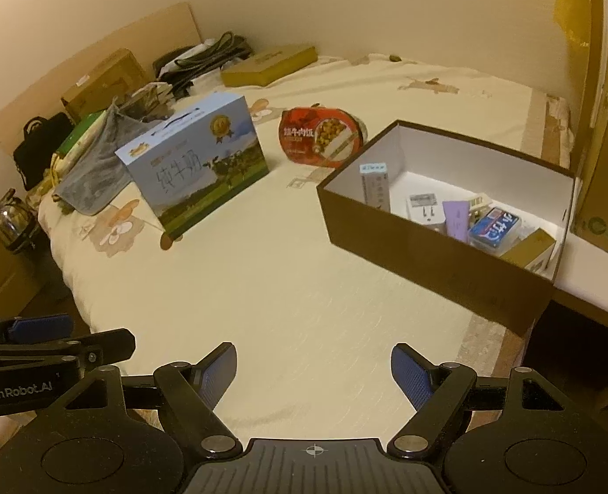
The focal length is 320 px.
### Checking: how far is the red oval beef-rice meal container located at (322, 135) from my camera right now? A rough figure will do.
69 cm.

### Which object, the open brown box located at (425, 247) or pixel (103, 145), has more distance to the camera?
Pixel (103, 145).

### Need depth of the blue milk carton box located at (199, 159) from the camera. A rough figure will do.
62 cm.

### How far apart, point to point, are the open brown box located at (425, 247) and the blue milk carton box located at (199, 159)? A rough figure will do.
46 cm.

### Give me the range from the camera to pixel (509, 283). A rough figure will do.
32 cm.

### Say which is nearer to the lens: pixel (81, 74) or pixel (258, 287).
Pixel (258, 287).

